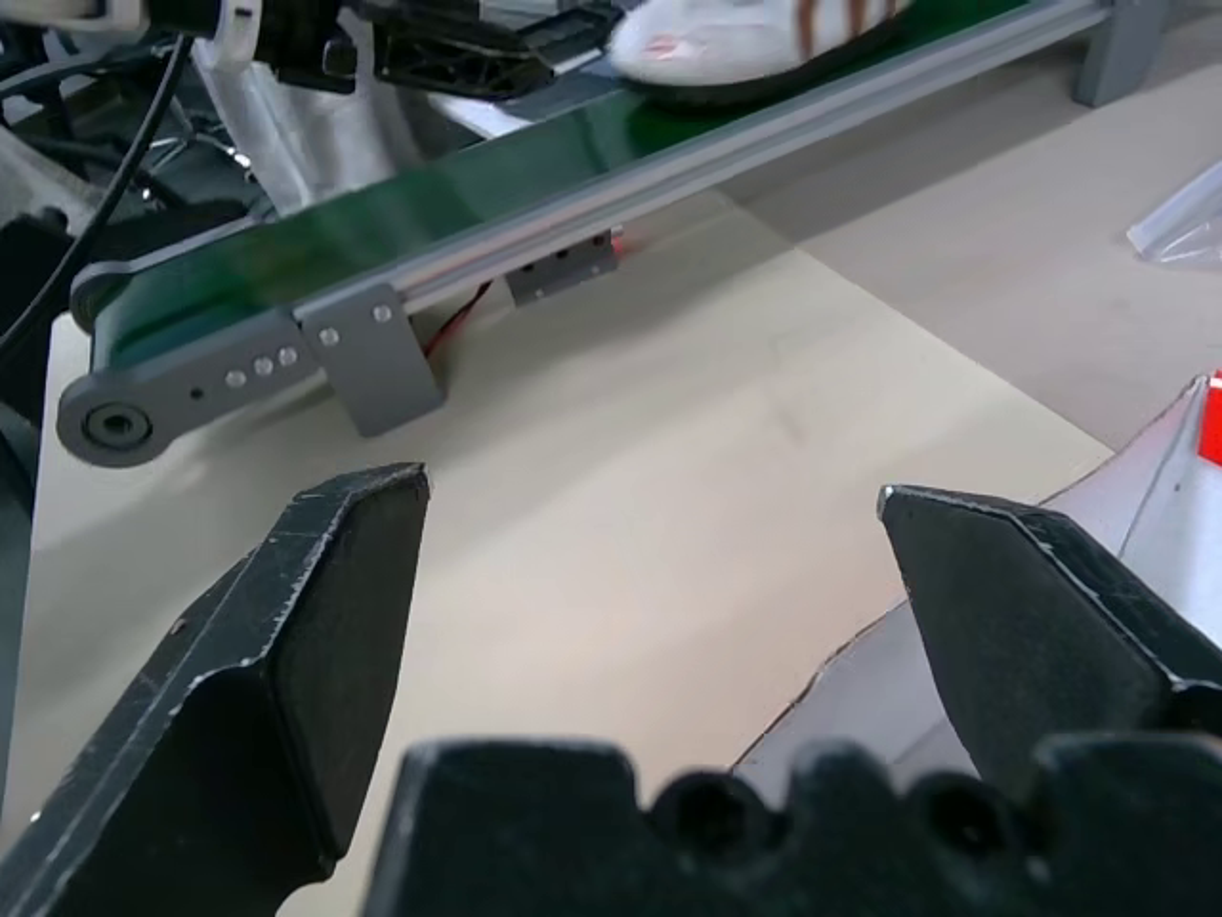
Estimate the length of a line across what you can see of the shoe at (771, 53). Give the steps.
Physical size: about 12.9 cm
Endpoints: (608, 53), (862, 53)
Apparent size = 862 - 608 = 254 px
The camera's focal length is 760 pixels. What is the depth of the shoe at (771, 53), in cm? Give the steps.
Distance from the camera = focal length * physical size / apparent size = 760 * 12.9 / 254 = 38.6 cm
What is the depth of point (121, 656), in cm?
28.6
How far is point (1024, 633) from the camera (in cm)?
7.5
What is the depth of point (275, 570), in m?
0.067
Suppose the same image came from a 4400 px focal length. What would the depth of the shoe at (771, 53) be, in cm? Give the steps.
Distance from the camera = focal length * physical size / apparent size = 4400 * 12.9 / 254 = 223.5 cm
